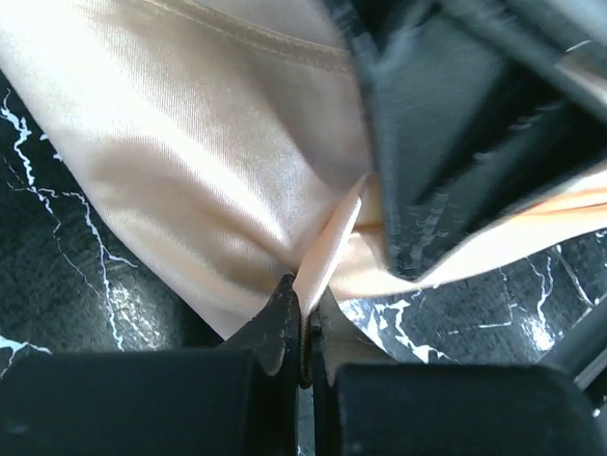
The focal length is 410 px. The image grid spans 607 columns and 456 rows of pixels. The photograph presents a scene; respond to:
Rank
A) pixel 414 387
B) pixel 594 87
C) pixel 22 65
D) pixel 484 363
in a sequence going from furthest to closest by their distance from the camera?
pixel 484 363, pixel 22 65, pixel 594 87, pixel 414 387

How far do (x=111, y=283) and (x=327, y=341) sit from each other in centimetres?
9.3

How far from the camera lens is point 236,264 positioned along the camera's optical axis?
14.8cm

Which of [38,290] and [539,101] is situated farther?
[38,290]

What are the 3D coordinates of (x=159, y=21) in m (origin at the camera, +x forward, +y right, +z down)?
(0.144, -0.051, -0.073)

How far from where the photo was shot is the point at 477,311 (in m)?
0.177

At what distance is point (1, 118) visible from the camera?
5.31 inches

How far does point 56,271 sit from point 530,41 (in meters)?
0.152

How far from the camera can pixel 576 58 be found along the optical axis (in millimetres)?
79

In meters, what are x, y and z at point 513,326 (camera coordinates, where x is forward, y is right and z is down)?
(0.182, 0.097, 0.045)

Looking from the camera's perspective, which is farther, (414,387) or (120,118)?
(120,118)

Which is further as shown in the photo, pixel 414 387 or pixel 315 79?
pixel 315 79

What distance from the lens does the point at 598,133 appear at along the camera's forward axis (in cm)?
9.5

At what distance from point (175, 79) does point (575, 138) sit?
4.90 inches

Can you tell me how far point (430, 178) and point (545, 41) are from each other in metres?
0.043

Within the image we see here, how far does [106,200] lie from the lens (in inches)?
5.50

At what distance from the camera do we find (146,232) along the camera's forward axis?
0.459 ft

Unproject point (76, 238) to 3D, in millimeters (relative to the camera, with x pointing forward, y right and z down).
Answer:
(141, -78, 4)

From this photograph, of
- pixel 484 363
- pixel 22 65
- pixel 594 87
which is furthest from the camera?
pixel 484 363

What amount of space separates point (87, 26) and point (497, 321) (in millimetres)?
199

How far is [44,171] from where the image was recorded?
5.43 inches

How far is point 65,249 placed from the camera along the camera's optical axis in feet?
0.459

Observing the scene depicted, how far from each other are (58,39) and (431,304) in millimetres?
169
